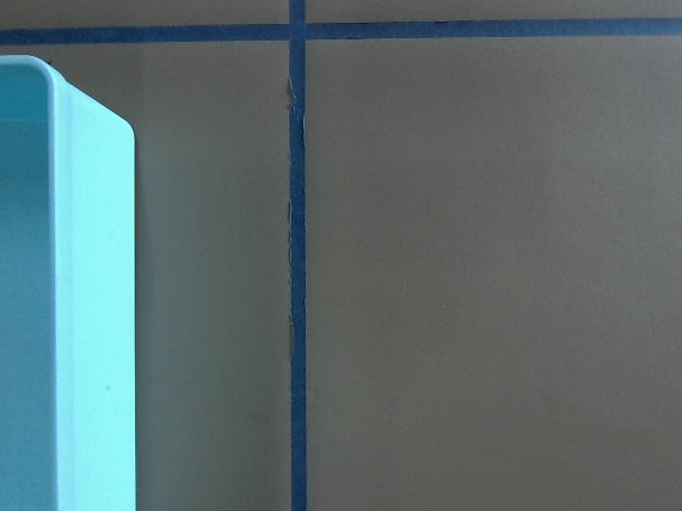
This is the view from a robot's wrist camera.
**Question:** How far away from the viewer does the point at [541, 435] sit? Answer in a sentence.
**Answer:** Its depth is about 35.1 cm.

**Question:** Need depth of the point at [395, 192] from the camera. Tell me briefly.
**Answer:** Somewhere near 35.0 cm.

**Question:** Using depth, how far is the point at [379, 296] from the point at [395, 192]? Tell me briefly.
**Answer:** 6.7 cm or so.

